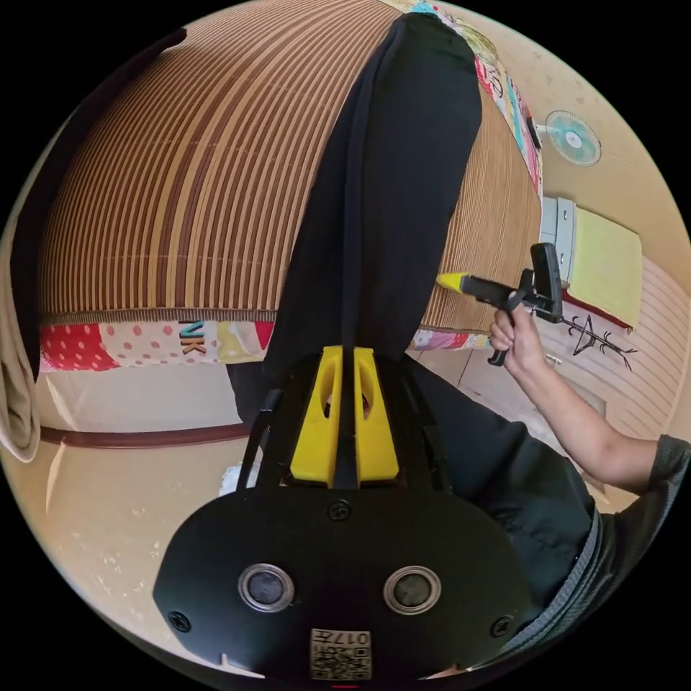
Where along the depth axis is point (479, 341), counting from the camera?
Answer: 531 millimetres
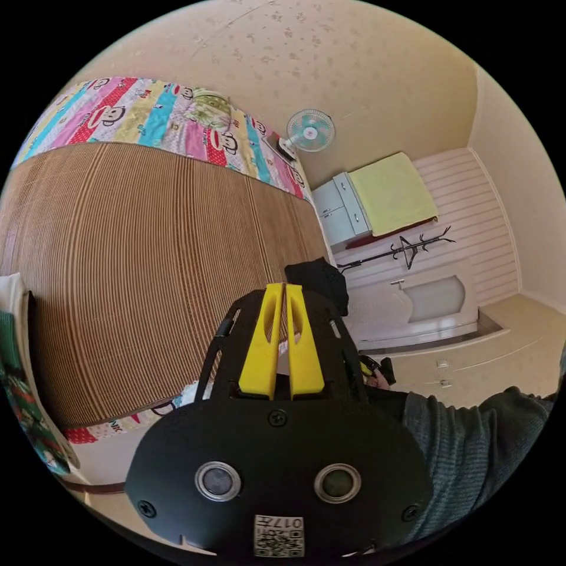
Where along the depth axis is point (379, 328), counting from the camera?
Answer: 2140 millimetres
